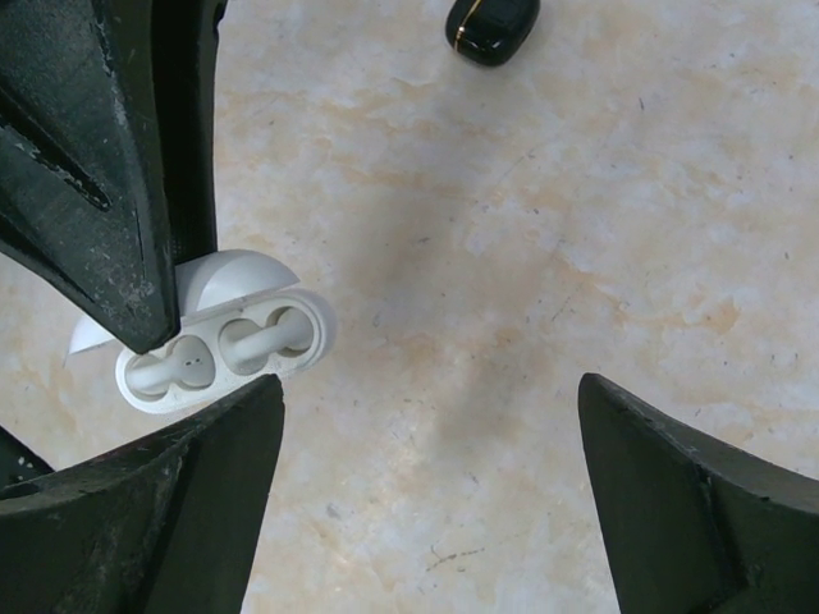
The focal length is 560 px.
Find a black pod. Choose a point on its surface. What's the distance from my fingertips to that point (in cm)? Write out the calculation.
Where the fingertips would meet: at (430, 387), depth ≈ 14.9 cm
Black pod: at (488, 24), depth ≈ 30.4 cm
Forward = object depth - fingertip depth = 30.4 - 14.9 = 15.5 cm
Right of the fingertips ≈ 2.7 cm
Down from the fingertips ≈ -17.8 cm
Straight-line distance = √(forward² + right² + down²) = √(15.5² + 2.7² + (-17.8)²) = 23.8 cm
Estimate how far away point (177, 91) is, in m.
0.139
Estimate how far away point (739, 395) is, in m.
0.281
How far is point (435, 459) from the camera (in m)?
0.297
